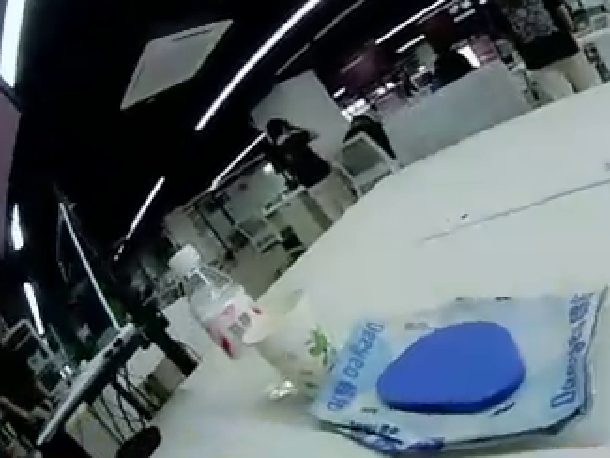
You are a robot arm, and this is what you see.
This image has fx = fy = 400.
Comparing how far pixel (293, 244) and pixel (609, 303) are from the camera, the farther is pixel (293, 244).
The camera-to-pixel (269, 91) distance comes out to 5.35 m.
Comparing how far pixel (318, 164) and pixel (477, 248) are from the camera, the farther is pixel (318, 164).
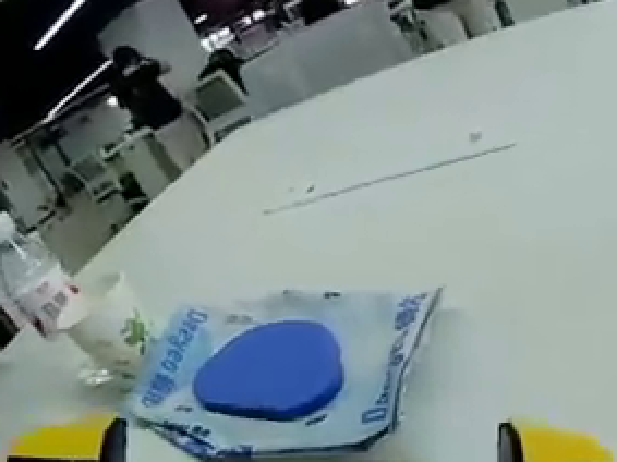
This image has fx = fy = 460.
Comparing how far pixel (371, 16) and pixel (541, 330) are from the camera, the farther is pixel (371, 16).
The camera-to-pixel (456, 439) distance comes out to 0.18 m.
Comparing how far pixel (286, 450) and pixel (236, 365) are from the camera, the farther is pixel (236, 365).
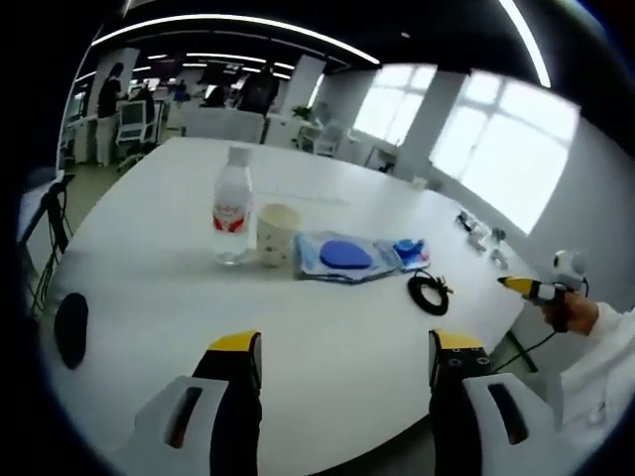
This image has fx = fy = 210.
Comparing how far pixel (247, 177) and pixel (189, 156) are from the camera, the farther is pixel (189, 156).
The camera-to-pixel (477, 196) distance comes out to 2.11 m.
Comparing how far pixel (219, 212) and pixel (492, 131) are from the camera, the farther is pixel (492, 131).
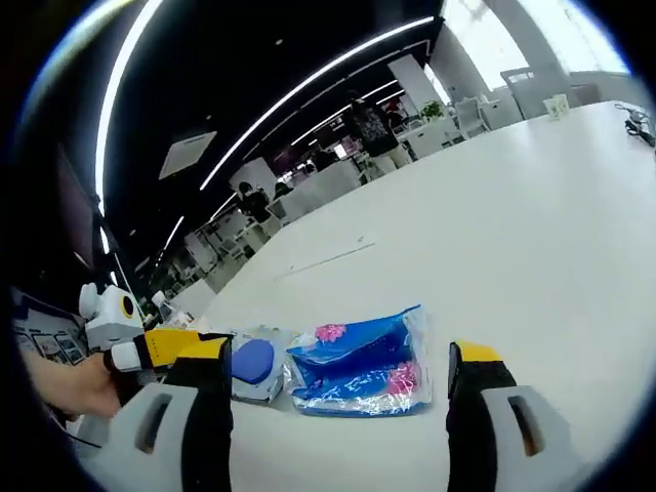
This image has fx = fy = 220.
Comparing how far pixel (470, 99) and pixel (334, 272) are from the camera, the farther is pixel (470, 99).
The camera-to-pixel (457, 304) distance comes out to 0.18 m.
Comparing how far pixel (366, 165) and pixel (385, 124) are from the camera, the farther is pixel (366, 165).
